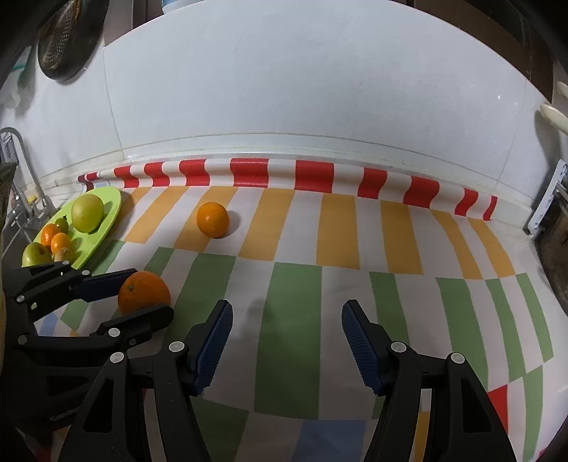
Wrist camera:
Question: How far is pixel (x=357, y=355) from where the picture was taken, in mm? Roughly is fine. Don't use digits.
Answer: Eighty-seven millimetres.

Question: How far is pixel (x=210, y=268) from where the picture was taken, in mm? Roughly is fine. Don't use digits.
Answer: One hundred seventy-three millimetres.

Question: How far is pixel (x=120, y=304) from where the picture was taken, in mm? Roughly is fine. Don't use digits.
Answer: One hundred fifteen millimetres.

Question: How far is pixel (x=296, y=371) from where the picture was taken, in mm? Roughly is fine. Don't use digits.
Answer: One hundred eighteen millimetres.

